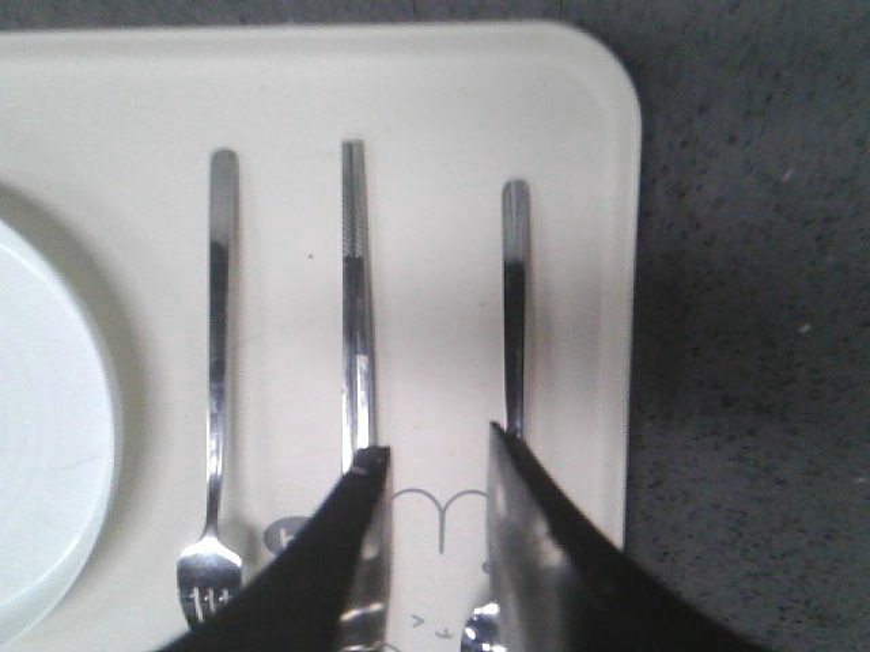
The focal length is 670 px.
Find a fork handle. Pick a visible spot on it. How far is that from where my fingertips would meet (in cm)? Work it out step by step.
Where the fingertips would meet: at (448, 493), depth ≈ 11.7 cm
Fork handle: at (224, 163), depth ≈ 24.4 cm
Forward = object depth − fingertip depth = 24.4 − 11.7 = 12.7 cm
Right of the fingertips ≈ -7.8 cm
Down from the fingertips ≈ -8.5 cm
Straight-line distance = √(forward² + right² + down²) = √(12.7² + (-7.8)² + (-8.5)²) = 17.2 cm
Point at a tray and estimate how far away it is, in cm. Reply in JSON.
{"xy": [116, 116], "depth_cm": 24.7}
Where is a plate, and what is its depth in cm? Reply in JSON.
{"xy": [56, 397], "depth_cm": 25.0}
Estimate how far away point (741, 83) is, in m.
0.230
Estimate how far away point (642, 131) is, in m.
0.234
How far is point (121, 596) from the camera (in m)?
0.253
